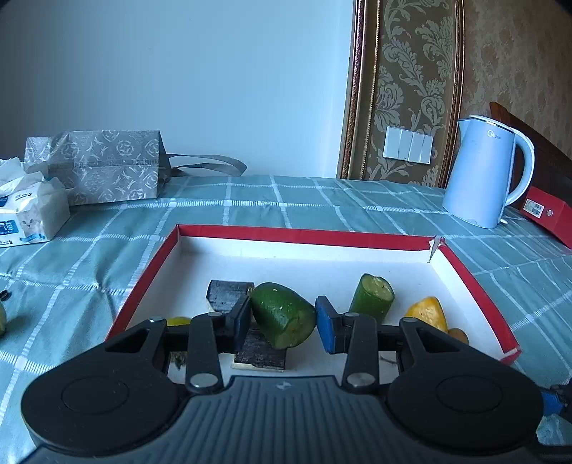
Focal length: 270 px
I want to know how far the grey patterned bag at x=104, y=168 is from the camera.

roughly 37.1 centimeters

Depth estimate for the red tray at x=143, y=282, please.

roughly 19.9 centimeters

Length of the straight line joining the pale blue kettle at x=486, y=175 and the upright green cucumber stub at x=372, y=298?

roughly 45.5 centimeters

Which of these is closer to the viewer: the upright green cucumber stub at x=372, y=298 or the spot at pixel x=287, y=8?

the upright green cucumber stub at x=372, y=298

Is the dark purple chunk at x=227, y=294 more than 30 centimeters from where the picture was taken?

no

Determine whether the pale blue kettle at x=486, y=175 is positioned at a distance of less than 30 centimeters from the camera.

no

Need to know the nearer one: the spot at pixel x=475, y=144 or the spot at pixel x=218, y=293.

the spot at pixel x=218, y=293

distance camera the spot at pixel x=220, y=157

roughly 51.6 centimeters

